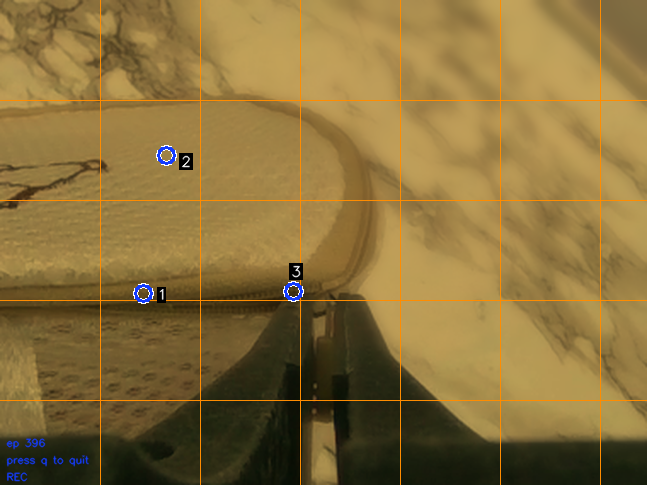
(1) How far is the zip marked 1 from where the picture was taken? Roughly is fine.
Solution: 14 cm
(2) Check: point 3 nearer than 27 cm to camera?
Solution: yep
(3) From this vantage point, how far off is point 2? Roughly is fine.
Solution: 19 cm
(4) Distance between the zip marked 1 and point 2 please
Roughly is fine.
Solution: 6 cm
